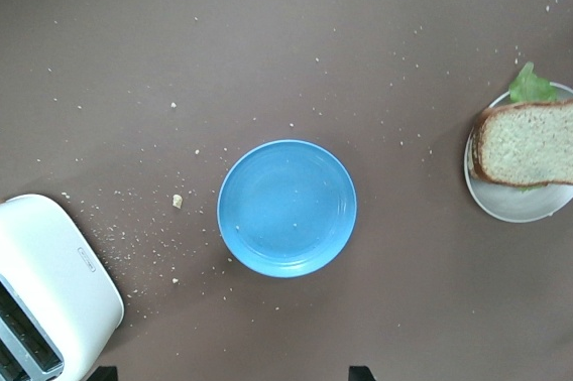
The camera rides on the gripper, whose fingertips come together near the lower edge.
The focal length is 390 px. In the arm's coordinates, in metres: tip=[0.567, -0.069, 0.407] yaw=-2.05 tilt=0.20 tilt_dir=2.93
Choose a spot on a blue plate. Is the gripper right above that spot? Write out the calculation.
Blue plate: pixel (287, 198)
Where the gripper would land: (236, 192)
Gap right in the image ≈ 0.072 m
Gap up in the image ≈ -0.011 m
Image right, in the arm's axes = (cos(yaw), sin(yaw)) = (cos(-2.05), sin(-2.05)) = (-0.461, -0.887)
Image up, in the arm's axes = (-sin(yaw), cos(yaw)) = (0.887, -0.461)
Move = gap right * image right + gap up * image up = 0.072 * (-0.461, -0.887) + (-0.011) * (0.887, -0.461) = (-0.043, -0.059) m
New position = tip + move = (0.567, -0.069) + (-0.043, -0.059) = (0.524, -0.128) m
Length of the move = sqrt((-0.043)^2 + (-0.059)^2) = 0.073 m
Lined up (within 0.02 m)? 0.073 >= 0.02, so no
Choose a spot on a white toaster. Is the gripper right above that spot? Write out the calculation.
White toaster: pixel (28, 307)
Where the gripper would land: (236, 192)
Gap right in the image ≈ -0.224 m
Gap up in the image ≈ -0.087 m
Image right, in the arm's axes = (cos(yaw), sin(yaw)) = (cos(-2.05), sin(-2.05)) = (-0.461, -0.887)
Image up, in the arm's axes = (-sin(yaw), cos(yaw)) = (0.887, -0.461)
Move = gap right * image right + gap up * image up = -0.224 * (-0.461, -0.887) + (-0.087) * (0.887, -0.461) = (0.026, 0.239) m
New position = tip + move = (0.567, -0.069) + (0.026, 0.239) = (0.593, 0.170) m
Length of the move = sqrt(0.026^2 + 0.239^2) = 0.240 m
Lined up (within 0.02 m)? 0.240 >= 0.02, so no
